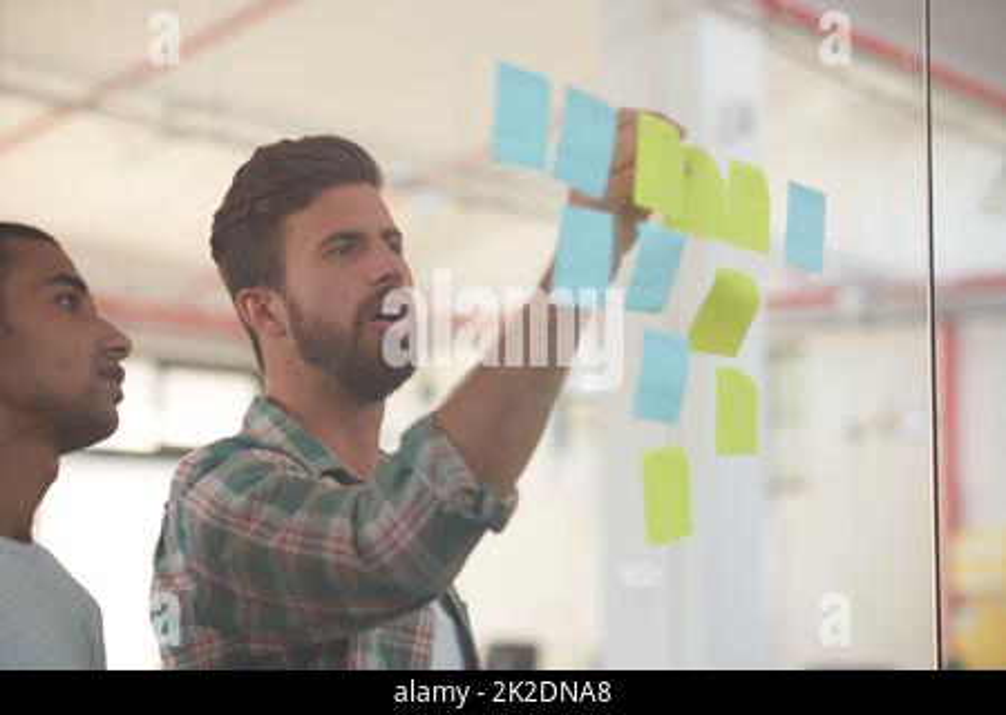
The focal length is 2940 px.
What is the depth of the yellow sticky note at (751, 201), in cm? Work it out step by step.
Opposite edges: (750, 164), (748, 249)
Actual span ≈ 7.2 cm
Span in pixels = sqrt((750 - 748)^2 + (249 - 164)^2) = 85 px
Distance from the camera = focal length * actual span / span in pixels = 2940 * 7.2 / 85 = 249.0 cm
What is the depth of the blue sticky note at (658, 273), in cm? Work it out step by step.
Opposite edges: (663, 226), (645, 312)
Actual span ≈ 7.2 cm
Span in pixels = sqrt((663 - 645)^2 + (312 - 226)^2) = 88 px
Distance from the camera = focal length * actual span / span in pixels = 2940 * 7.2 / 88 = 240.5 cm
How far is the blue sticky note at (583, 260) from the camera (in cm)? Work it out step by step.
Opposite edges: (591, 209), (577, 295)
Actual span ≈ 7.0 cm
Span in pixels = sqrt((591 - 577)^2 + (295 - 209)^2) = 87 px
Distance from the camera = focal length * actual span / span in pixels = 2940 * 7.0 / 87 = 236.6 cm
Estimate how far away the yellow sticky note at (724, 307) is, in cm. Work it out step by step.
Opposite edges: (744, 271), (704, 353)
Actual span ≈ 7.7 cm
Span in pixels = sqrt((744 - 704)^2 + (353 - 271)^2) = 91 px
Distance from the camera = focal length * actual span / span in pixels = 2940 * 7.7 / 91 = 248.8 cm
